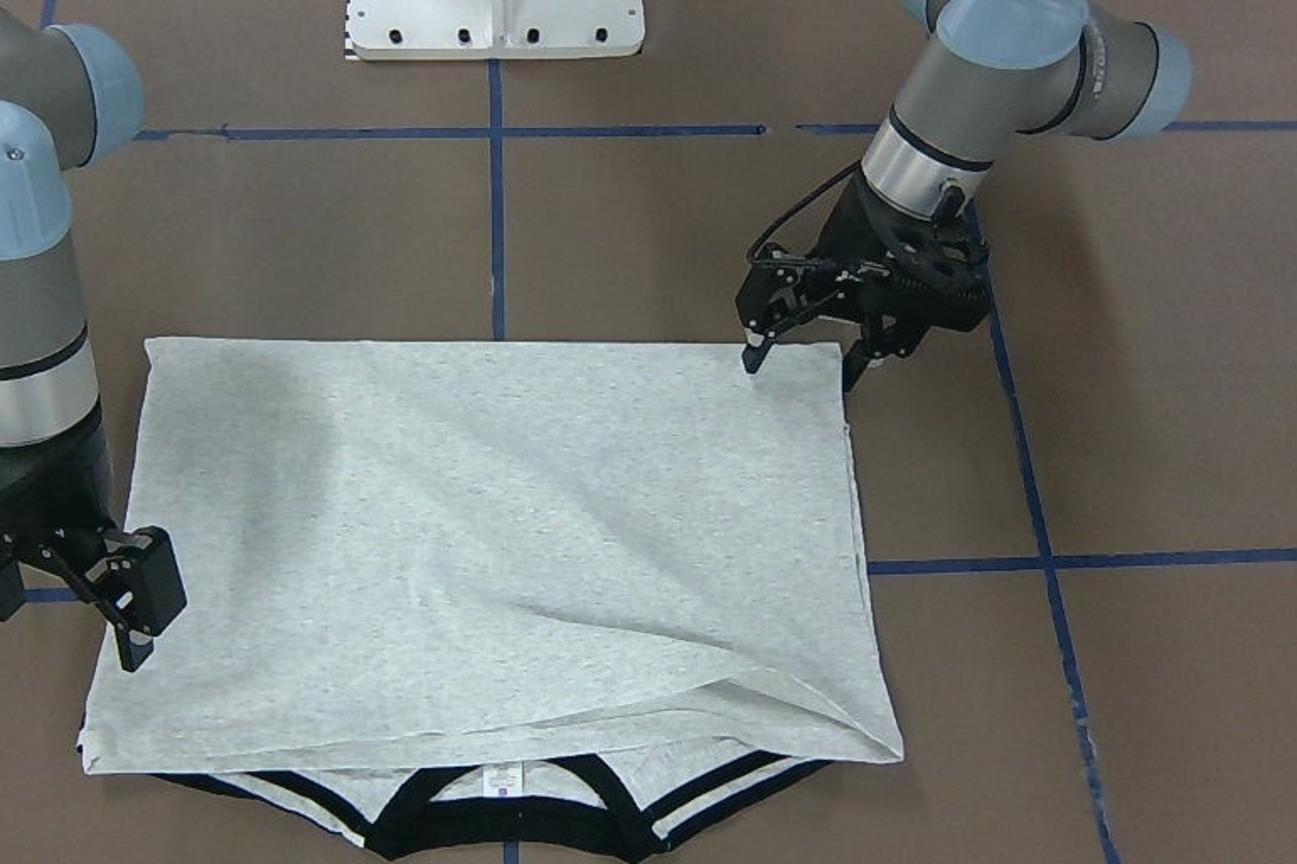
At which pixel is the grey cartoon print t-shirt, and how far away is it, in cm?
(447, 597), 80.9 cm
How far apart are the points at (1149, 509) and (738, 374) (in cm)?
32.6
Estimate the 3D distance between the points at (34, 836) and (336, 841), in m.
0.194
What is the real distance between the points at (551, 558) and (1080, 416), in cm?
43.4
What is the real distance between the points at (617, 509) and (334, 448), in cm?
21.5
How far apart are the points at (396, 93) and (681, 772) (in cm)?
61.6
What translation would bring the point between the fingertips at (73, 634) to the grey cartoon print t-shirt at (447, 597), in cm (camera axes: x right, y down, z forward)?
21.2, -0.6, 10.9
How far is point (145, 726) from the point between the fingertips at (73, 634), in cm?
9.3
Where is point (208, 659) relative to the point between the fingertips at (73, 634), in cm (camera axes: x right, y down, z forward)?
5.2, 3.3, 9.1
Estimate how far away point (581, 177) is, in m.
0.982
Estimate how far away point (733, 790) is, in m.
0.776
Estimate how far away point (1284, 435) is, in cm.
91.4
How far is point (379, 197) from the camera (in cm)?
96.7
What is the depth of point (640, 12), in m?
1.049
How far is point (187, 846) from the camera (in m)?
0.753
